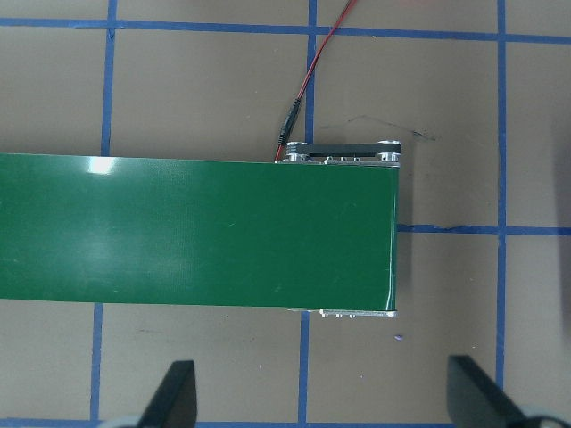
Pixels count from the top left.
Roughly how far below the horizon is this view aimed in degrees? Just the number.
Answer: 88
